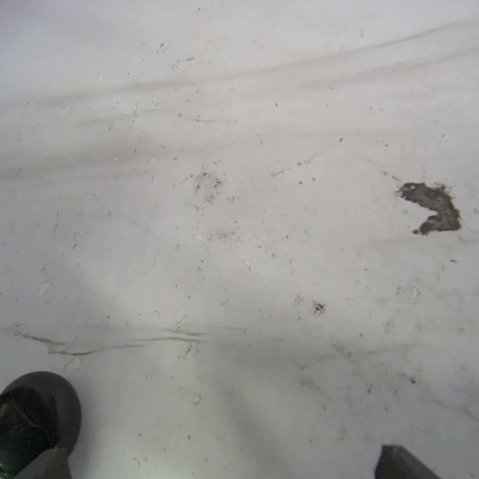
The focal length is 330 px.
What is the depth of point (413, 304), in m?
0.150
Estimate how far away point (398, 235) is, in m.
0.163
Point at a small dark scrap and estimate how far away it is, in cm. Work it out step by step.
Position in the image: (448, 215)
Edges: (419, 182), (440, 232)
Span in the image = √((440 - 419)² + (232 - 182)²) = 54 px
Real span ≈ 2.7 cm
Distance from the camera = focal length · real span / span in the image = 330 · 2.7 / 54 = 16.5 cm
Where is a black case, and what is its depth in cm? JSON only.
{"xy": [31, 429], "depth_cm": 15.8}
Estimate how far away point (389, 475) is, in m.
0.090
